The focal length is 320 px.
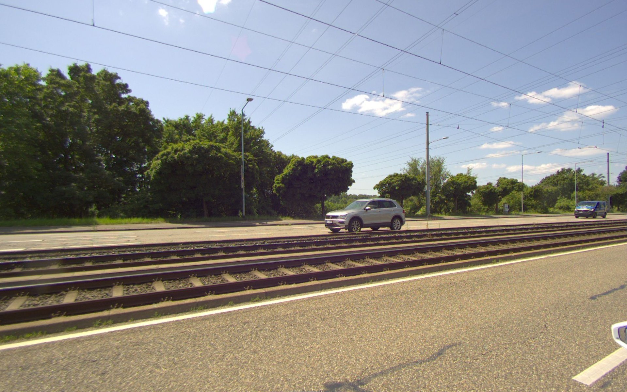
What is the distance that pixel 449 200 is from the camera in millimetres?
43637

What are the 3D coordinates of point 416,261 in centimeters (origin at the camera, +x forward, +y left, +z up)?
(816, -254, -154)

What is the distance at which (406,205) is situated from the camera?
17.0 metres

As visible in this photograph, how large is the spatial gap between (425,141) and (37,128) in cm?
3606

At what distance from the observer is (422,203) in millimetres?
40466

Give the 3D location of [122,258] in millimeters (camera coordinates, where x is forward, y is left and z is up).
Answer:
(8595, 5166, -1554)

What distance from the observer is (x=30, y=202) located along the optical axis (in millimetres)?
23241

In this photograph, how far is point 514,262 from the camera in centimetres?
765

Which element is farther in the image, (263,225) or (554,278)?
(263,225)

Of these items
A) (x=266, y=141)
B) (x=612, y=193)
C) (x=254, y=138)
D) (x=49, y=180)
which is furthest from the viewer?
(x=612, y=193)

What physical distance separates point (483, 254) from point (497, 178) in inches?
1658

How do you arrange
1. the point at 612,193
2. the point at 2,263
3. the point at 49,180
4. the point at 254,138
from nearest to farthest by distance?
the point at 2,263
the point at 49,180
the point at 254,138
the point at 612,193

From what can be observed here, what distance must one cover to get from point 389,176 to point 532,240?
2071cm

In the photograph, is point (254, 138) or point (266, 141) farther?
point (266, 141)

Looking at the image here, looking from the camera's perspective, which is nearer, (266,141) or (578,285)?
(578,285)

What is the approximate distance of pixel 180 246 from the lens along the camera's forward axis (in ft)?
33.1

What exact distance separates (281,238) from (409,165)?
34593 mm

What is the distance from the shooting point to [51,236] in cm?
1371

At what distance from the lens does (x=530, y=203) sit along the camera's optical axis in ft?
171

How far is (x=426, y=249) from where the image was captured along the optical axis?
1042 cm

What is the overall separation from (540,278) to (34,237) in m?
17.5

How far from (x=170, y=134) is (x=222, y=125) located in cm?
932

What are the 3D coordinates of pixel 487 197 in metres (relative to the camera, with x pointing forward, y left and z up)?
(44.58, -23.72, 0.18)
